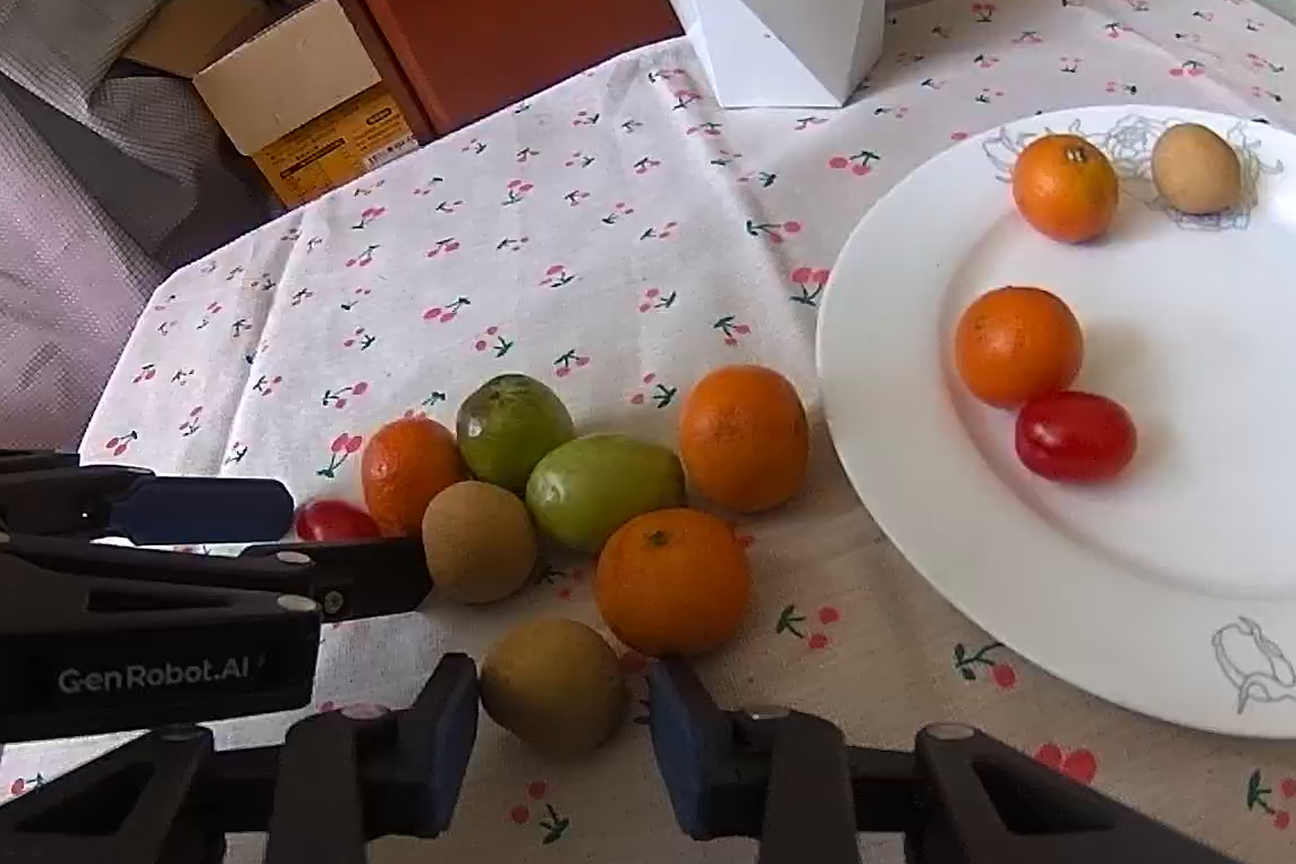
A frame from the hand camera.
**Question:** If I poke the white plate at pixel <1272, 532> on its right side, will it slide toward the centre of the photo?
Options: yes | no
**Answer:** yes

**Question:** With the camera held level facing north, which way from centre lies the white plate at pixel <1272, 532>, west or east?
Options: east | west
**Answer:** east

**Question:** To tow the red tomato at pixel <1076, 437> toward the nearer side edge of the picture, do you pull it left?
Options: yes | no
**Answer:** no

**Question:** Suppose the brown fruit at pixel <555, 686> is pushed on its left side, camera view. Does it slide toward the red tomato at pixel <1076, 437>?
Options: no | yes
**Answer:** yes

